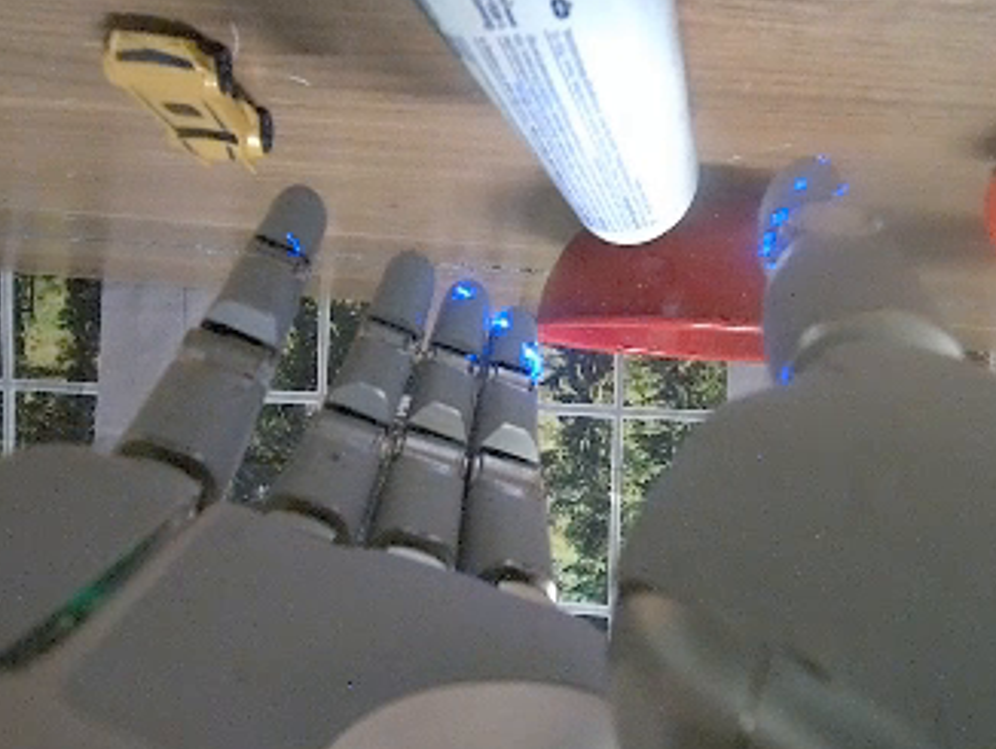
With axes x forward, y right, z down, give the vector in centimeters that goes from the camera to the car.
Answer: (18.2, -9.2, -8.0)
